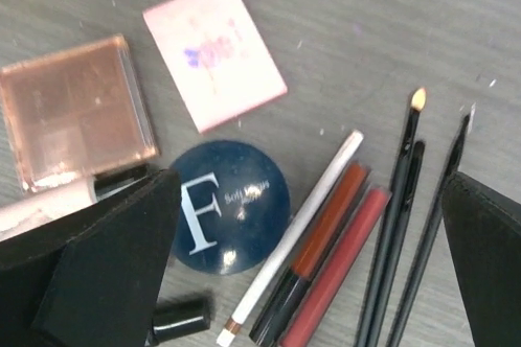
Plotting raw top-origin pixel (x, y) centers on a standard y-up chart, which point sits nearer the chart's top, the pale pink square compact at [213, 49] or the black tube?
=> The black tube
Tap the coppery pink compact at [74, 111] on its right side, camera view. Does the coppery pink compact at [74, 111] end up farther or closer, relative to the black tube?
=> Farther
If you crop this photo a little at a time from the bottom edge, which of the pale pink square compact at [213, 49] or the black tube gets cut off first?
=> The black tube
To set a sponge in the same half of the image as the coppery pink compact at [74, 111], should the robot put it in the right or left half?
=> Left
